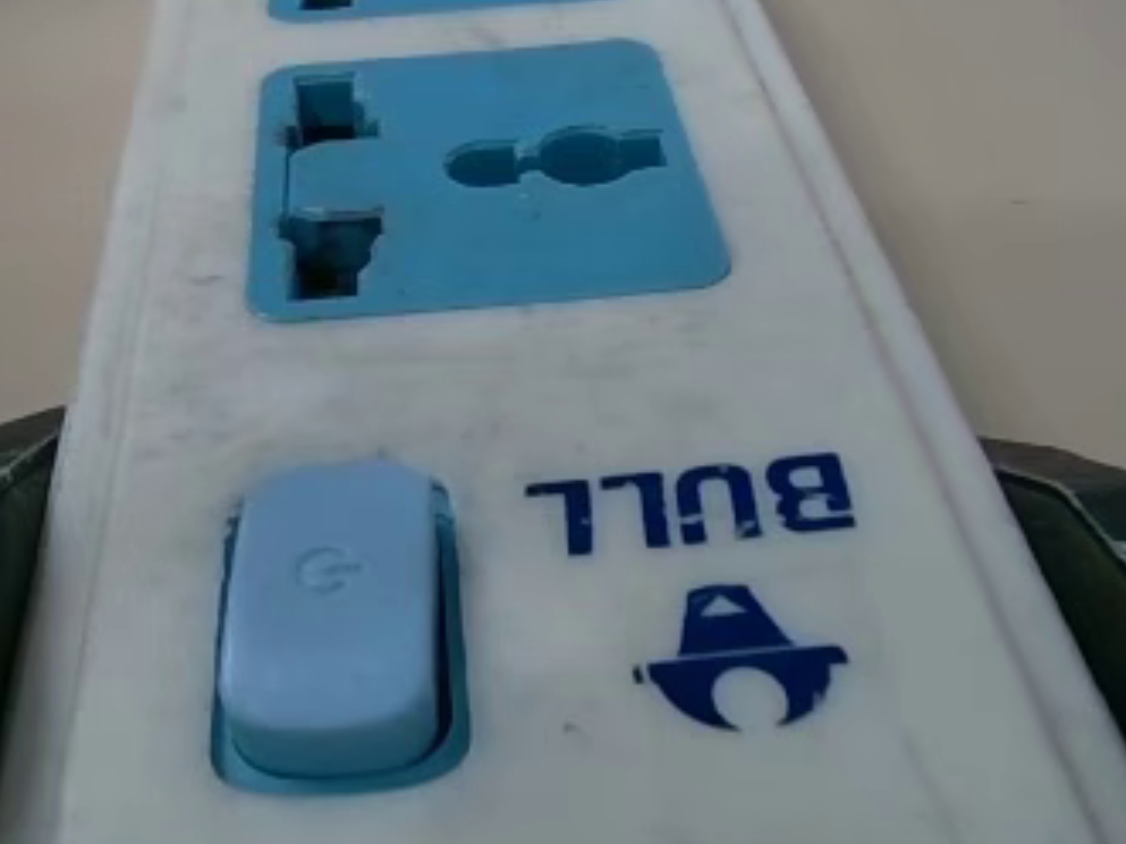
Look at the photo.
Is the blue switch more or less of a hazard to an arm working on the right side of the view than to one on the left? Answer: less
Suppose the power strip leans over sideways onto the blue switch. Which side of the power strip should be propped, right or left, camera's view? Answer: left
